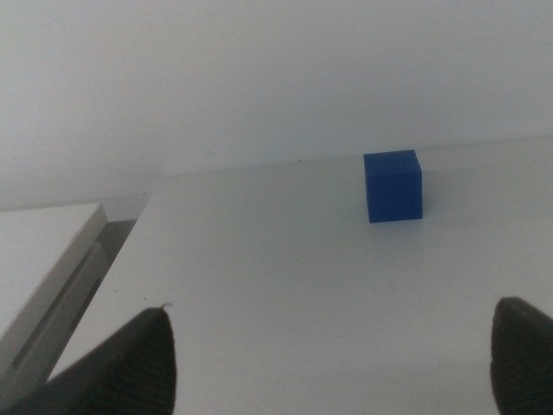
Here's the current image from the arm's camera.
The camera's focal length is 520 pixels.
How wide do my fingers need to spread to hold the blue cube? Give it in metres. Answer: 0.053 meters
Give the depth of the blue cube relative to the camera. Give it in metres. Answer: 0.491 meters
